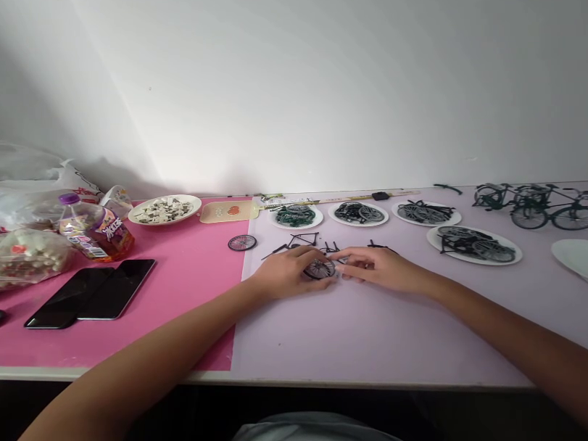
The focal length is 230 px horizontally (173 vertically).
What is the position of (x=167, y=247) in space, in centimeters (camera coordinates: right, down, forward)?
(-30.7, 8.6, 51.2)

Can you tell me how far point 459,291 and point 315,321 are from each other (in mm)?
198

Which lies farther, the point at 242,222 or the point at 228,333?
the point at 242,222

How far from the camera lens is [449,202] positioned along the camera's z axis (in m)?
0.710

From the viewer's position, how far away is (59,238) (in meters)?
0.445

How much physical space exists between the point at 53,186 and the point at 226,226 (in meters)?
0.477

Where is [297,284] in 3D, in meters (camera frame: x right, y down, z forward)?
(0.004, 0.140, 0.384)

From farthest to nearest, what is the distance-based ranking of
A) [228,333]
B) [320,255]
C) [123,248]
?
[123,248] → [320,255] → [228,333]

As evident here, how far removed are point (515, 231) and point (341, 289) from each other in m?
0.472

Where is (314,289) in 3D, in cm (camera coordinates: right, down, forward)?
(3.0, 15.2, 39.1)

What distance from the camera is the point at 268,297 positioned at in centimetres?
36.3

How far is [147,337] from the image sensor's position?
25.5cm

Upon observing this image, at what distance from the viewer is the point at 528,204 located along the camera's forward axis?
0.595m

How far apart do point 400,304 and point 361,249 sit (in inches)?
4.56

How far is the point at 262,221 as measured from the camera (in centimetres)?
60.9

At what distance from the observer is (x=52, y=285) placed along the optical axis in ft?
1.313

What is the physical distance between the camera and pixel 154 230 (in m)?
0.579

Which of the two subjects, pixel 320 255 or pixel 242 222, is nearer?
pixel 320 255

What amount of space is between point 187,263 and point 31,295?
0.310 metres

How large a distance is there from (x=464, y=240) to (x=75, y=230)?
2.591 feet

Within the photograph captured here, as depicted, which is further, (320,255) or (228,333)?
(320,255)

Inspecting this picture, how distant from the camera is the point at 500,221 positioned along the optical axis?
63.7 centimetres

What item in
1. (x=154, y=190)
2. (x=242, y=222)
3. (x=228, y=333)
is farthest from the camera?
(x=154, y=190)
